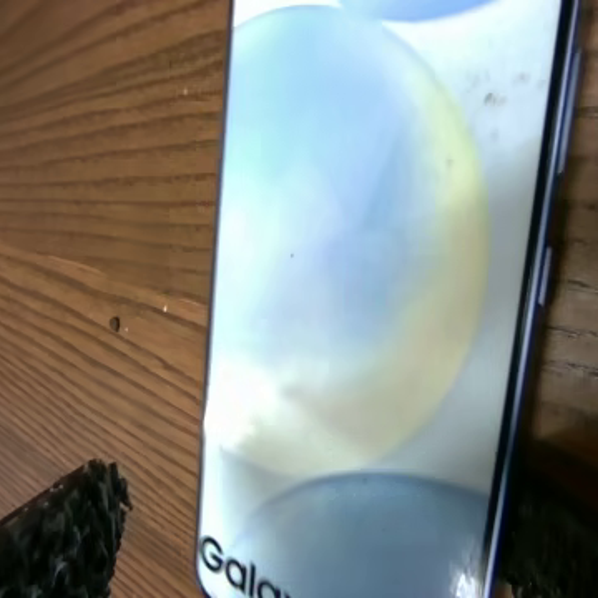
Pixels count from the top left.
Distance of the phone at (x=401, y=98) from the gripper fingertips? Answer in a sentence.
Right now, the phone at (x=401, y=98) is 7.2cm from the gripper tips.
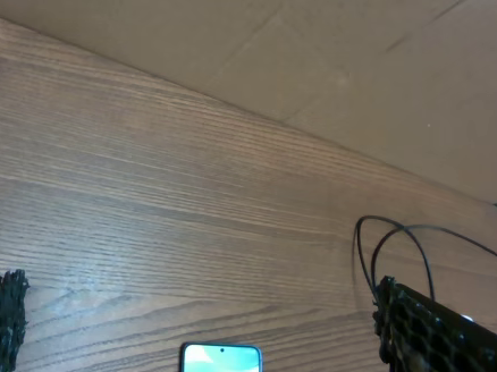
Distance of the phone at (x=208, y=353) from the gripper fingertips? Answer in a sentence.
Right now, the phone at (x=208, y=353) is 30.4cm from the gripper tips.
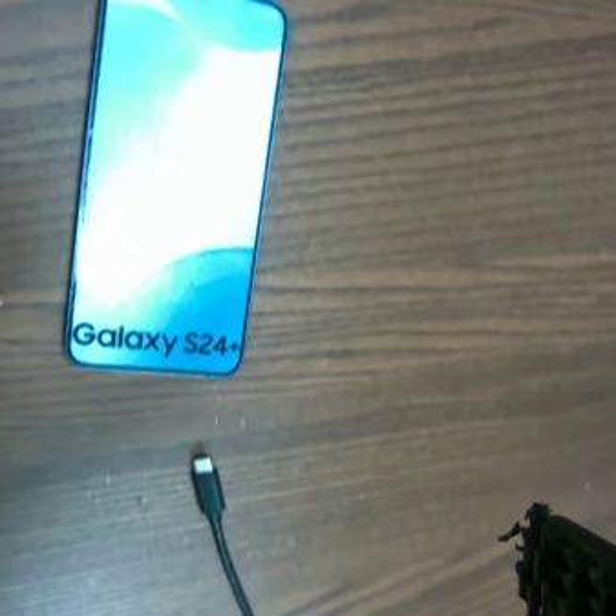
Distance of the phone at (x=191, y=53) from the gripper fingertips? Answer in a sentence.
Right now, the phone at (x=191, y=53) is 20.1cm from the gripper tips.
